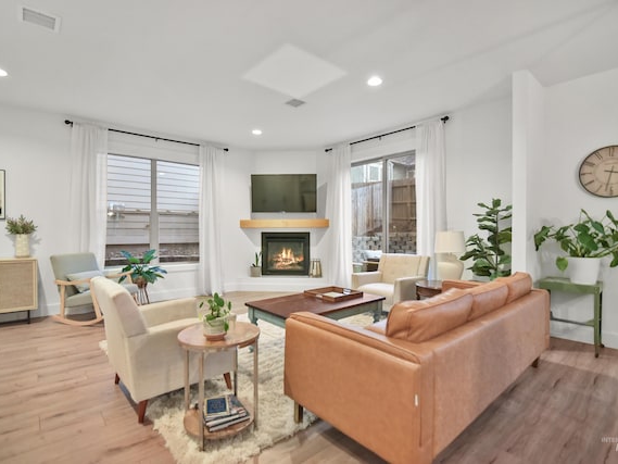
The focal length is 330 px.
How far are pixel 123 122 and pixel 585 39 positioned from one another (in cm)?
546

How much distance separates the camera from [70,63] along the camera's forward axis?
3.16 m

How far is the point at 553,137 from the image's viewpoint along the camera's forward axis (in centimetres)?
366

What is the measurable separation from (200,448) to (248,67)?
10.3ft

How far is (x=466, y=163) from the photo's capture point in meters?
4.43

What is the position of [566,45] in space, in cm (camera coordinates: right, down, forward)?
(219, -159, 285)

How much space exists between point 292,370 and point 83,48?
319 centimetres

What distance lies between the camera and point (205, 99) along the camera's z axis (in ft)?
13.3

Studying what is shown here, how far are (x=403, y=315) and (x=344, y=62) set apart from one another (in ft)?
8.42

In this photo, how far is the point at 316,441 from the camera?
6.14 ft

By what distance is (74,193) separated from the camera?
464 centimetres

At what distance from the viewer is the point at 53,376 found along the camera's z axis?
2.71 m

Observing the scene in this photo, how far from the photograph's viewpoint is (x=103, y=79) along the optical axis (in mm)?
3499

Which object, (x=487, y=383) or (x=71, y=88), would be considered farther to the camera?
(x=71, y=88)

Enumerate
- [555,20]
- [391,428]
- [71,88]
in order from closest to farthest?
1. [391,428]
2. [555,20]
3. [71,88]

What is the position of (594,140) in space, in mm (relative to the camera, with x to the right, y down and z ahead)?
(2919, -932, 3417)

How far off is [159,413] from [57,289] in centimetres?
351

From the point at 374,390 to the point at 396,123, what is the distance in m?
4.33

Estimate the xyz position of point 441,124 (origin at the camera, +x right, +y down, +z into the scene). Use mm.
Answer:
(1810, -1466, 4555)

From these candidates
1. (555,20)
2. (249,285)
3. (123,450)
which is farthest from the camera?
(249,285)

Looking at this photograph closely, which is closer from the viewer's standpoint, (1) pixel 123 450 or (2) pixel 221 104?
(1) pixel 123 450

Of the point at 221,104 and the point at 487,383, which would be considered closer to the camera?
the point at 487,383

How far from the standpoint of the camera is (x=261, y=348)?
3.26 meters
